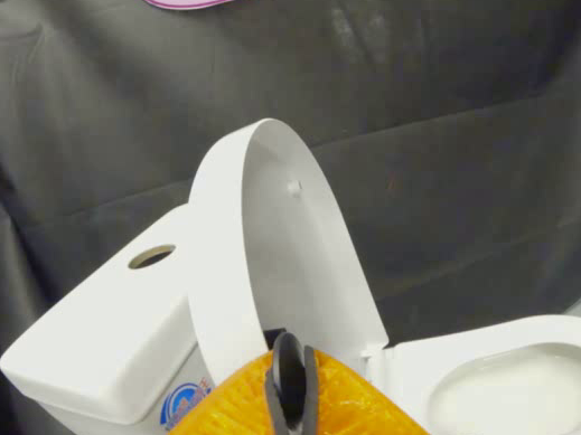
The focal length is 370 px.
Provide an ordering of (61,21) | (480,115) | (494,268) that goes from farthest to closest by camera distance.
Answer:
(494,268) > (480,115) > (61,21)

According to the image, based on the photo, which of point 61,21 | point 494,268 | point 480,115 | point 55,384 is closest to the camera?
point 55,384

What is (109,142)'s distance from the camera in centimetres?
54.5

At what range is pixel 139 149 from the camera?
56.2 centimetres

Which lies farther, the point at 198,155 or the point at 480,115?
the point at 480,115

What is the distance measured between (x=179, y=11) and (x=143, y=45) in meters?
0.090

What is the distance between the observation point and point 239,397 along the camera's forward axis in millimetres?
102

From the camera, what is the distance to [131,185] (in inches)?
22.51

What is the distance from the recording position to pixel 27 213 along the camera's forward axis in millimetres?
524

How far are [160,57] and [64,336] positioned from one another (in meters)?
0.514

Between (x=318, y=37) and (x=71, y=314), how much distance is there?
1.944 ft

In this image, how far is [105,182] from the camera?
558 millimetres

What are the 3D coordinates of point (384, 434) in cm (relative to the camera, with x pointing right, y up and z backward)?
(2.5, -6.7, -8.0)

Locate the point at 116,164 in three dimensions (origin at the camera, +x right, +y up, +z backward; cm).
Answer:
(-28.9, 9.9, -55.7)

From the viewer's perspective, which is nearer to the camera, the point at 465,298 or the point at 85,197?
the point at 85,197

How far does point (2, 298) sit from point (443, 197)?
854 millimetres

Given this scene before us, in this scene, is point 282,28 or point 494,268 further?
point 494,268

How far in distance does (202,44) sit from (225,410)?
60.8cm

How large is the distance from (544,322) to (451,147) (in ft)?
1.424

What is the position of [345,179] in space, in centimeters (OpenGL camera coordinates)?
(10.0, 7.9, -65.9)

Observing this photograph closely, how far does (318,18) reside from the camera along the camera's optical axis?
0.550 metres

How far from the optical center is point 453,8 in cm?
57.0

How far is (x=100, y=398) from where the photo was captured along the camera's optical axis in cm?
15.9
